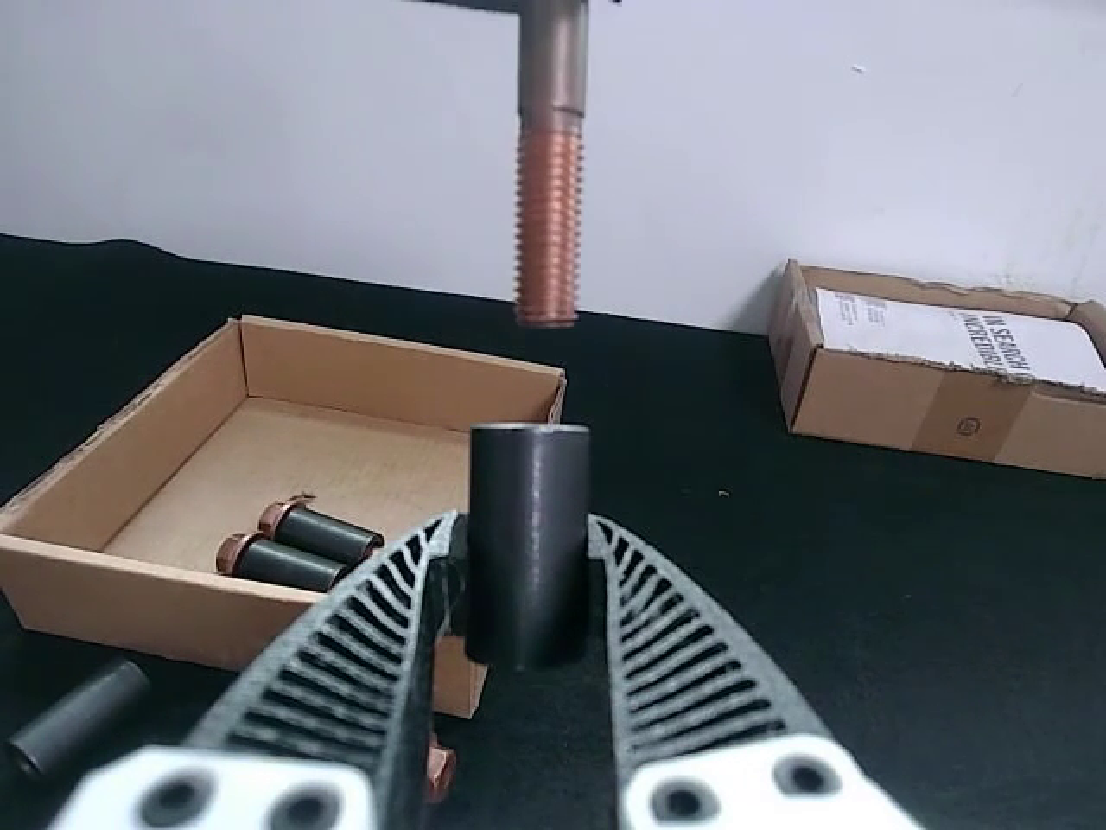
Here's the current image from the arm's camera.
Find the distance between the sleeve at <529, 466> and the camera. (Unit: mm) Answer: 120 millimetres
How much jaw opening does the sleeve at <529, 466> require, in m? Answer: 0.019 metres
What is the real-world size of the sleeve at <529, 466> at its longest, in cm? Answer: 3.7 centimetres
